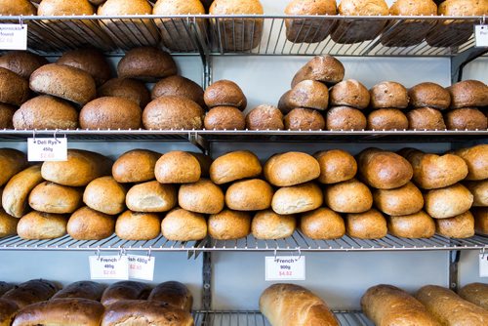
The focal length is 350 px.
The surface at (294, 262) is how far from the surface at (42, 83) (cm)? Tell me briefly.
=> The surface at (42, 83) and the surface at (294, 262) sit about 69.2 cm from each other.
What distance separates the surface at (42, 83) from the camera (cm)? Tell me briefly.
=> Relative to the camera, the surface at (42, 83) sits at a depth of 77.2 cm.
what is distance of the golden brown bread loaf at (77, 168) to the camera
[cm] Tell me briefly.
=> The golden brown bread loaf at (77, 168) appears at a camera distance of 79.9 cm.
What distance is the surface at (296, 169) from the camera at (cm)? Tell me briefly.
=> The distance from the camera to the surface at (296, 169) is 76.0 cm.
